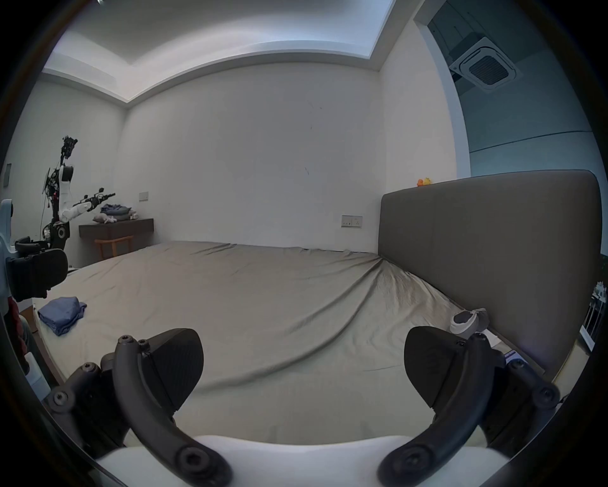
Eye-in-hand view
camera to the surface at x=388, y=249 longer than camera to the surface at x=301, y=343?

Yep

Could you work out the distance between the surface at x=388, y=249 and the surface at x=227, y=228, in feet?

4.3 feet

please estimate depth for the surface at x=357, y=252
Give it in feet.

4.7 feet

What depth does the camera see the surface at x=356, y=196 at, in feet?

4.6 feet

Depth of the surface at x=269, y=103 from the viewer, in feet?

4.2 feet

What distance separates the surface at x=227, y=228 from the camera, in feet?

4.8 feet

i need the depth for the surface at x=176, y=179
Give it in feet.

4.6 feet

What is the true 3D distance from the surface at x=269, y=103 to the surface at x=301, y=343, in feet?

5.8 feet

